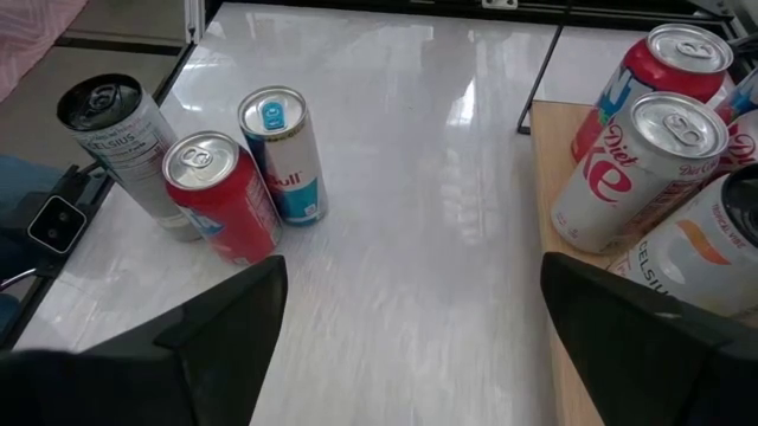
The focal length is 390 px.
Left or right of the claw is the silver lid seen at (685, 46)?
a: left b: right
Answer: b
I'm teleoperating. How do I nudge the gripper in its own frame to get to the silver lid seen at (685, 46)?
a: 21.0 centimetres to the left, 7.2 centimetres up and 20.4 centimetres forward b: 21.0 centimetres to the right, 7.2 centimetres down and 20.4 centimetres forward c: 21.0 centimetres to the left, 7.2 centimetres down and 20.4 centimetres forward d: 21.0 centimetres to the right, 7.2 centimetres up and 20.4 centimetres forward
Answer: d
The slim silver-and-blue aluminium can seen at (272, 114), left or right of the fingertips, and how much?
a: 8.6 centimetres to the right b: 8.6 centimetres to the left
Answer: b
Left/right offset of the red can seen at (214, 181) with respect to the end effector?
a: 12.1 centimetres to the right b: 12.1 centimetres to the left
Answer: b
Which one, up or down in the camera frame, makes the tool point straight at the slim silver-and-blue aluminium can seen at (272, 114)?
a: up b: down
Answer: a
